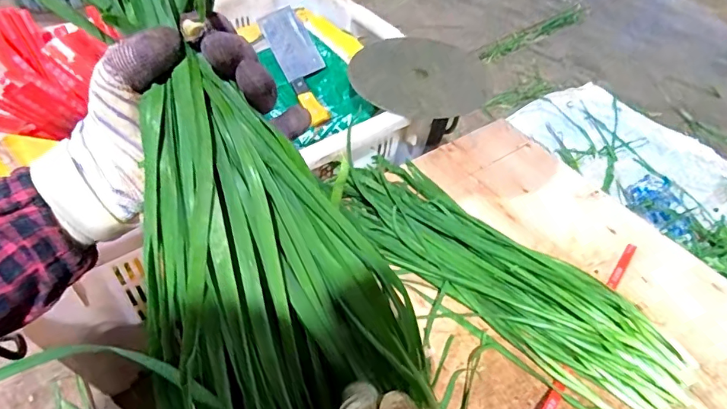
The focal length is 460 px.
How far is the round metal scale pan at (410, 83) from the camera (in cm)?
69.8
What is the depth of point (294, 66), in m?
0.751
